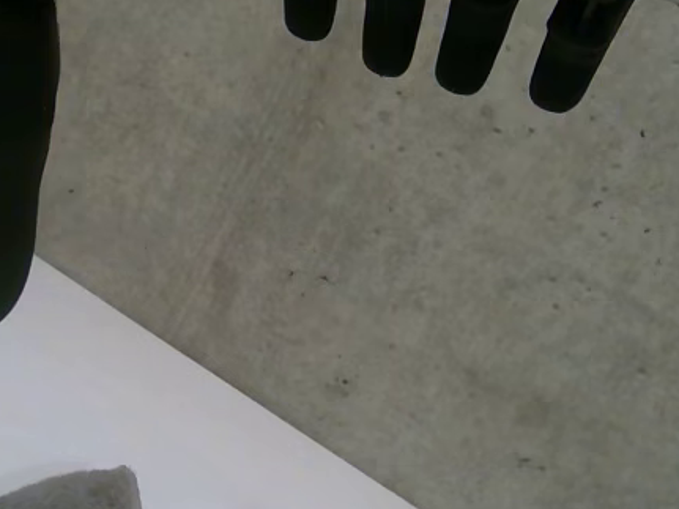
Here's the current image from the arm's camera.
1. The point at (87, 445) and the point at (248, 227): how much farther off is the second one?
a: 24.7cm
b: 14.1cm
a
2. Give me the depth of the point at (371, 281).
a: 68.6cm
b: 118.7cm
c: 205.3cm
a
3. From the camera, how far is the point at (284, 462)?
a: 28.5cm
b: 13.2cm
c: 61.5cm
c
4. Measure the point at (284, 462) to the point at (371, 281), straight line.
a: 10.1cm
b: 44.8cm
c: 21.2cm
c
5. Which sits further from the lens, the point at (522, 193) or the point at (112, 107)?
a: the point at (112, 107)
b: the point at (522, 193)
a
